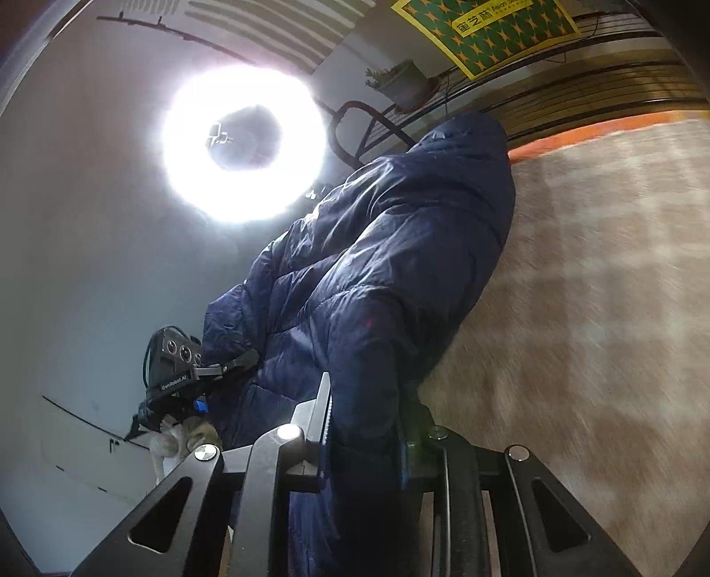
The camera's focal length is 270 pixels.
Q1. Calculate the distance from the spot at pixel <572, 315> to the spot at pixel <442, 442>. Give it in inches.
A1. Roughly 4 in.

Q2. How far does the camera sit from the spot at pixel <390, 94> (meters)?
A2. Roughly 0.61 m.

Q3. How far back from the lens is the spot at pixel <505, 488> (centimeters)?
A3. Roughly 5 cm.

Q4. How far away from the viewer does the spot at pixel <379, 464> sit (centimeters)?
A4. Roughly 8 cm.

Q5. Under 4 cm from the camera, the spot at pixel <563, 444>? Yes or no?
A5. No.

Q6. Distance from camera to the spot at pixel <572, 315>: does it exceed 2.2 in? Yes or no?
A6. Yes.

